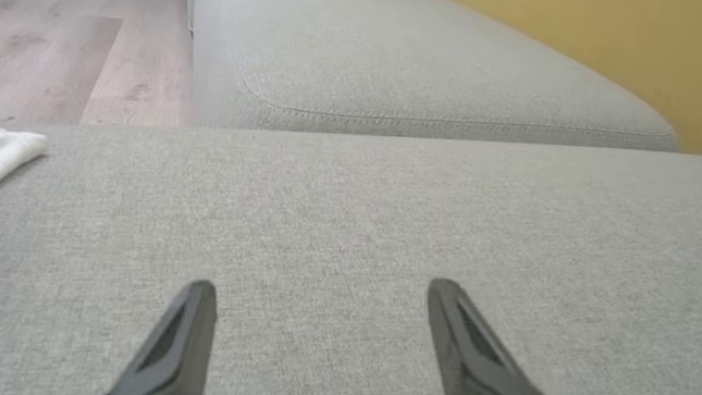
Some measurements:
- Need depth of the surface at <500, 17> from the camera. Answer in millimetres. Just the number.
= 1164
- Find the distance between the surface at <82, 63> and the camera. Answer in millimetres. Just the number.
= 1583
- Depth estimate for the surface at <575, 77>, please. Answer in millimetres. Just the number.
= 735
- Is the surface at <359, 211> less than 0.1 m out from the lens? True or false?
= False
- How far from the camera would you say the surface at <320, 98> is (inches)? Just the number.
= 21.2
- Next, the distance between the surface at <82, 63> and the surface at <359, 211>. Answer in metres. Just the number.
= 1.608
